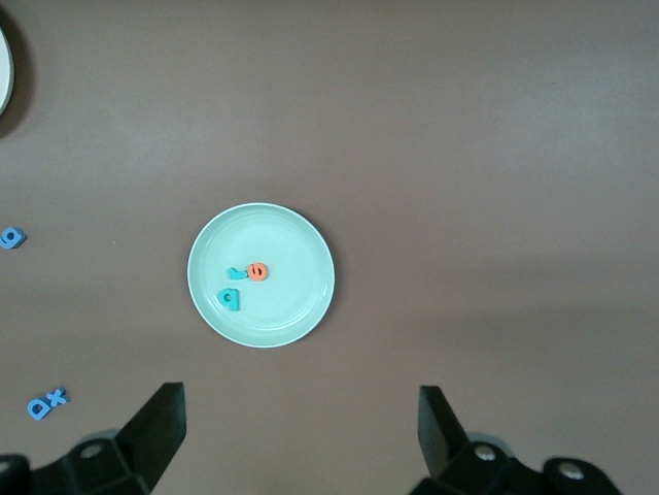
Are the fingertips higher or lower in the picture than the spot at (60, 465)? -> Higher
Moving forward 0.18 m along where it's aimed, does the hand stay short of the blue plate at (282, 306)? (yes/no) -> Yes
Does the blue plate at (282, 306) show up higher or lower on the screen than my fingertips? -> Higher
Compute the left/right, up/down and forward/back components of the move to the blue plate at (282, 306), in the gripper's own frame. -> Left 0.055 m, down 0.066 m, forward 0.390 m
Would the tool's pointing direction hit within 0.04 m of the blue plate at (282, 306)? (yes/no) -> No
